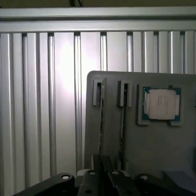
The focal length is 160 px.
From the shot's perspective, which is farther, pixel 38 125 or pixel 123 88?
pixel 38 125

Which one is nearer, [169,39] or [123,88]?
[123,88]

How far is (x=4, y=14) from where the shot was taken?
9.13 inches

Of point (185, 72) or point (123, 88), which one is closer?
point (123, 88)

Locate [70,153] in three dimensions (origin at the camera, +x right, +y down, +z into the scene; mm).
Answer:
(-42, 85, 241)

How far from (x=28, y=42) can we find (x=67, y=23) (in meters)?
0.067

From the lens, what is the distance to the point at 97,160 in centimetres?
13.8

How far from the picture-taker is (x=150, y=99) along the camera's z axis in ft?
0.741

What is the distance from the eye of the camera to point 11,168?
23.4 cm

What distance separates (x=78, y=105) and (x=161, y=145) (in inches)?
5.39

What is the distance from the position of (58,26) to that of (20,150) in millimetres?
197

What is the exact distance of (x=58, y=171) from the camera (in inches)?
9.39

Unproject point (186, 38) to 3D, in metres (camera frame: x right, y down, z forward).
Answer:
(0.135, -0.091, 0.253)

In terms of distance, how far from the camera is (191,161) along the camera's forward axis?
243mm

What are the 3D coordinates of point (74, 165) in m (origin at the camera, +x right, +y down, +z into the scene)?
(-0.036, 0.104, 0.241)

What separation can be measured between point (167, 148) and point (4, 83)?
26.2 centimetres

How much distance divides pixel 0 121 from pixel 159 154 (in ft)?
0.800

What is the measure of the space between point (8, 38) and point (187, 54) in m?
0.273

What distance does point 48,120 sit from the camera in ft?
0.783

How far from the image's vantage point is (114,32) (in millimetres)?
246

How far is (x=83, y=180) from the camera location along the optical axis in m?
0.097
